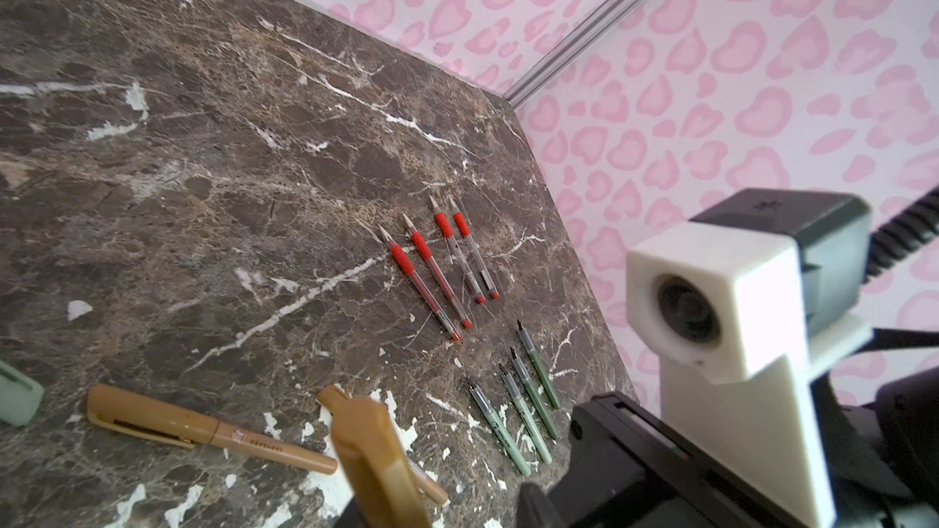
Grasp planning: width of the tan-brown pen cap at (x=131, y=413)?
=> 2.0 centimetres
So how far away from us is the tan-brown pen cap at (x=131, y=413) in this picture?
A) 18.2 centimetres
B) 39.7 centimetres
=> A)
